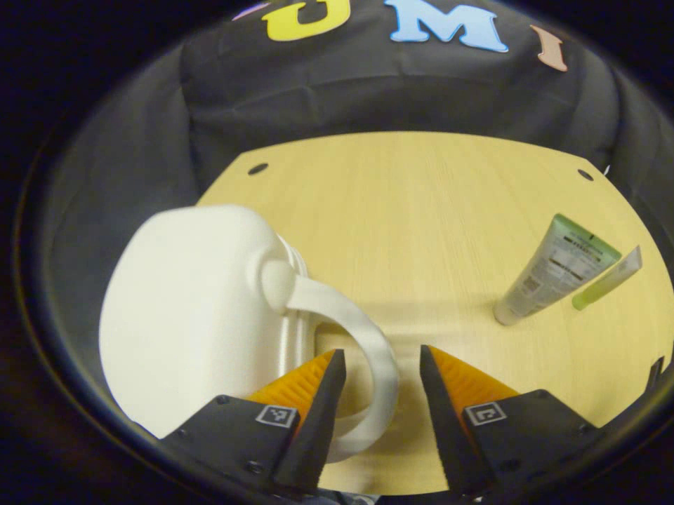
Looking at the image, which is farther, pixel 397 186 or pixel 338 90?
pixel 338 90

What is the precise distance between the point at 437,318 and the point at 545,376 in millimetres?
156

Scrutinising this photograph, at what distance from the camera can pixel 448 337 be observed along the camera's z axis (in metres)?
0.192

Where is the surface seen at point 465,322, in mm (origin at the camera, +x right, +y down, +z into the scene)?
(130, 85, 195)

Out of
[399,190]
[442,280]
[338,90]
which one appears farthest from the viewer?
[338,90]

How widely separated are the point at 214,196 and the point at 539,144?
1170 mm

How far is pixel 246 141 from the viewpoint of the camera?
2.906ft

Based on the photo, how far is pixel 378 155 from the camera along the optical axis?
1.404ft

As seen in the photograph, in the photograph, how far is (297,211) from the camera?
36.7 cm

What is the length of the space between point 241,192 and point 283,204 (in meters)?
0.153

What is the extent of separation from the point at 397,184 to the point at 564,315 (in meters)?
0.340

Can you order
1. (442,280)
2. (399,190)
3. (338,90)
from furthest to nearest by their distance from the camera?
(338,90), (399,190), (442,280)

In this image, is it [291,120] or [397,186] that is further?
[291,120]

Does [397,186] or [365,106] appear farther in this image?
[365,106]

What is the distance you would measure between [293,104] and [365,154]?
57.0 centimetres

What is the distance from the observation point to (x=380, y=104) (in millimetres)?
651

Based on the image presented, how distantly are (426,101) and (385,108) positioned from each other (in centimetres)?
15.5

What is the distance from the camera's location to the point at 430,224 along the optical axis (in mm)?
287

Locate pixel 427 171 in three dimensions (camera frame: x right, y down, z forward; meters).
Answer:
(0.159, -0.172, 0.364)

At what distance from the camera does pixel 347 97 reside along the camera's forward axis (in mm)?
652

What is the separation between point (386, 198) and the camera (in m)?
0.338

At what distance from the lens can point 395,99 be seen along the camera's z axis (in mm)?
622

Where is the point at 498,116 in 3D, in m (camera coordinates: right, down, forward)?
(0.568, -0.607, 0.528)
